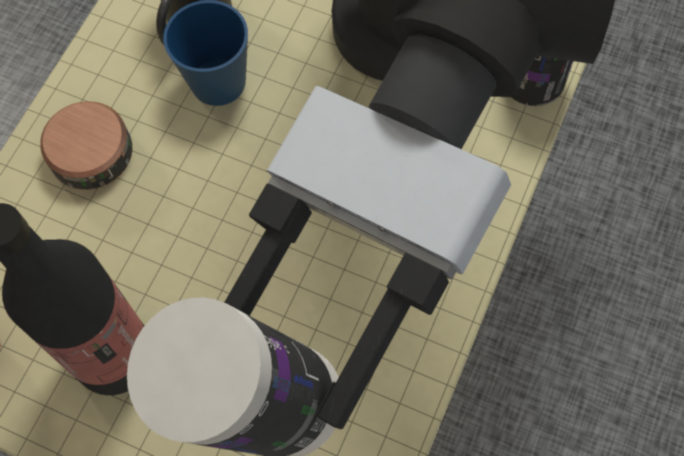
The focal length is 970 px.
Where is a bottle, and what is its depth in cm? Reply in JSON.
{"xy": [228, 381], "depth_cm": 44.2}
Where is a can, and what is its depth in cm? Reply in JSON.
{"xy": [86, 145], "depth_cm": 94.1}
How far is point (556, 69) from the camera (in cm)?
91.9
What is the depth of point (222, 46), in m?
0.995
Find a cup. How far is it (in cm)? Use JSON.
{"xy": [209, 47], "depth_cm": 99.6}
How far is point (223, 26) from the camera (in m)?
0.968
